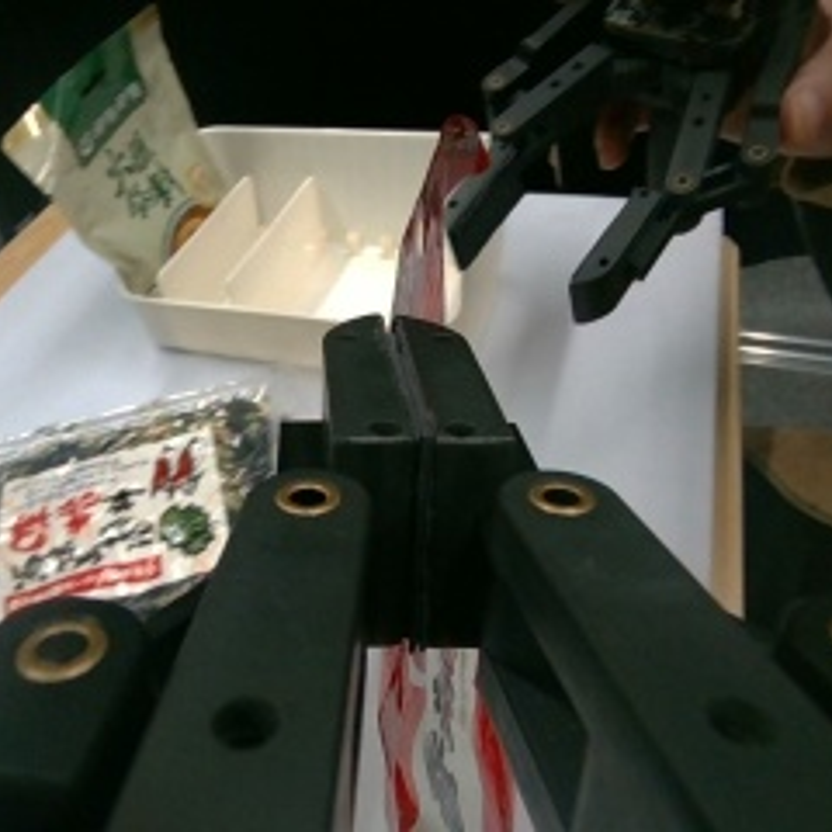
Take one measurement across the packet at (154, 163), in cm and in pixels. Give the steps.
Physical size ~ 12.3 cm
Edges: (71, 72), (202, 216)
Size in pixels = sqrt((202 - 71)**2 + (216 - 72)**2) = 195 px
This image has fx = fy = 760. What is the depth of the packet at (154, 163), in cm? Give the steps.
Depth = focal length * physical size / size in pixels = 760 * 12.3 / 195 = 47.9 cm
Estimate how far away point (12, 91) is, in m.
1.424
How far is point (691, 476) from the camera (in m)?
0.378
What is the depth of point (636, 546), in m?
0.071
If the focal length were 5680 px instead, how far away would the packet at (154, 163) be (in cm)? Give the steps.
Depth = focal length * physical size / size in pixels = 5680 * 12.3 / 195 = 358.3 cm
